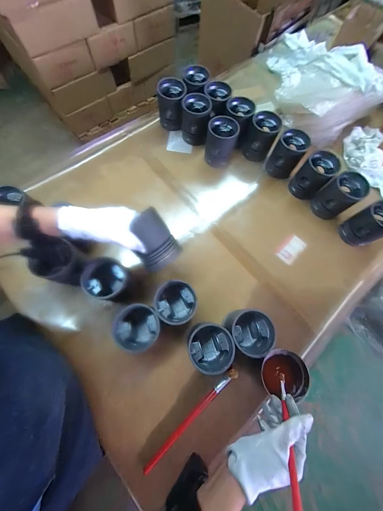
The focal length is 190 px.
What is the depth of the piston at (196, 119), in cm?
62.5
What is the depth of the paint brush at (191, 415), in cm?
41.4
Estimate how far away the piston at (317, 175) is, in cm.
57.7
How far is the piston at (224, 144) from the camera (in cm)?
59.8
